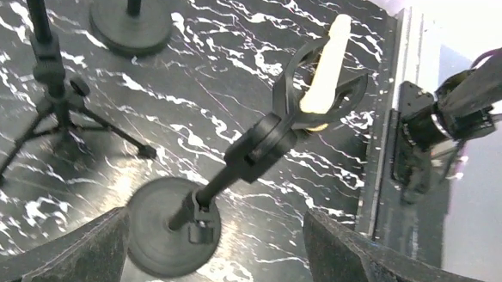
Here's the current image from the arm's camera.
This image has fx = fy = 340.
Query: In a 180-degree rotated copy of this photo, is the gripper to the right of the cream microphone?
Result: yes
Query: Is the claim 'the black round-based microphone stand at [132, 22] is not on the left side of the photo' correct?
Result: no
